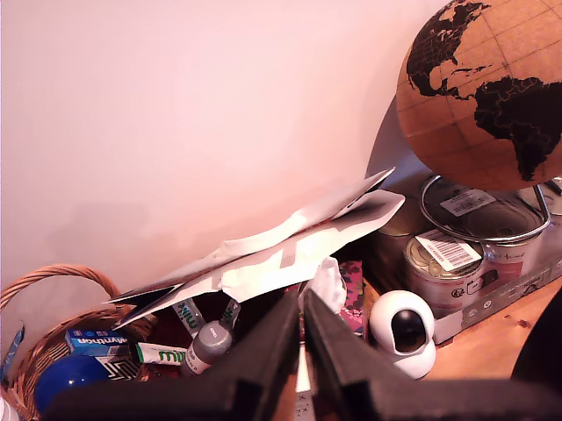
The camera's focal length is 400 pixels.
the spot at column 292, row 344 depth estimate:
10.7 cm
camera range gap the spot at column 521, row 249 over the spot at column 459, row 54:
10.1 cm
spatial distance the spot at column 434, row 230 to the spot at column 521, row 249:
11.0 cm
